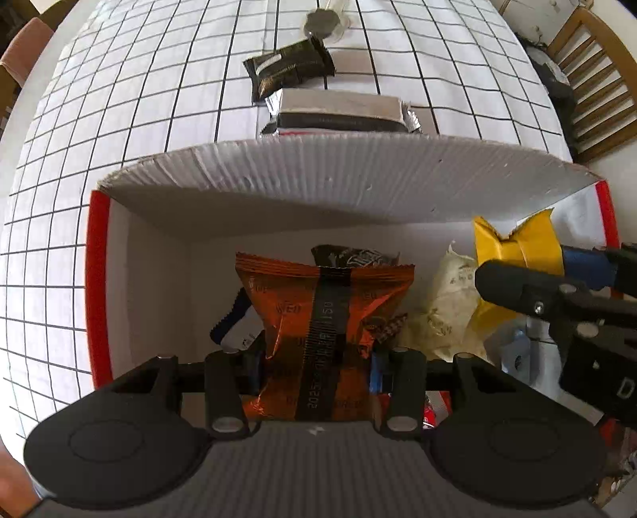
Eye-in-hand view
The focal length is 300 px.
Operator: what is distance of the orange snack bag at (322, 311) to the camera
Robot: The orange snack bag at (322, 311) sits about 11.5 cm away.
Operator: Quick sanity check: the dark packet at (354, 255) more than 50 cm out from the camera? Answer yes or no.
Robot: no
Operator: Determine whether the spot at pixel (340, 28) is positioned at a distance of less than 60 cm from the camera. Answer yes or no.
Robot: yes
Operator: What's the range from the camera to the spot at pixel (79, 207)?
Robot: It's 21.9 cm away.
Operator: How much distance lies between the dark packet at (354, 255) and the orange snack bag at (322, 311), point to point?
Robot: They're about 10.0 cm apart.
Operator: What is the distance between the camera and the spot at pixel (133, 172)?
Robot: Roughly 10.8 cm.
